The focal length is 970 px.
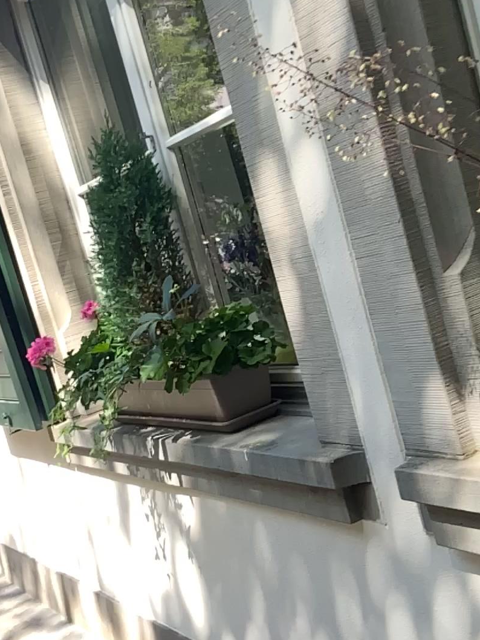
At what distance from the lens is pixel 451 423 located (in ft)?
5.38

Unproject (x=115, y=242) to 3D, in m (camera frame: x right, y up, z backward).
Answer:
(-0.34, 0.21, -2.60)

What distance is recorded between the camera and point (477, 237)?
160 centimetres

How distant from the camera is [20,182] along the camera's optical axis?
10.7 ft

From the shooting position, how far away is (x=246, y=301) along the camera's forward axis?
8.93 ft

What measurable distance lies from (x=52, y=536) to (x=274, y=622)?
5.61ft

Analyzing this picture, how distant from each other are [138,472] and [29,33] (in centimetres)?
153

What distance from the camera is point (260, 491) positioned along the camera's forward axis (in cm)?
229

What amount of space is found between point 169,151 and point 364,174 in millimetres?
1211

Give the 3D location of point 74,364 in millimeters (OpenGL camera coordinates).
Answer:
(-467, -125, -2717)

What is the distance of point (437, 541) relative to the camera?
1726 millimetres

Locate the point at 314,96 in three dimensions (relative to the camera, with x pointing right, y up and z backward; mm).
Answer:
(114, 341, -1486)

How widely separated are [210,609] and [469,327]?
1.41m

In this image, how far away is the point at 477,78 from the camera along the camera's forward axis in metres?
1.58

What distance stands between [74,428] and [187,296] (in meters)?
0.48

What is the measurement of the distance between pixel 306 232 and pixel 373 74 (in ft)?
1.94

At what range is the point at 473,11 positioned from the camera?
158 centimetres

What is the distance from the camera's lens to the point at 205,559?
8.59 feet
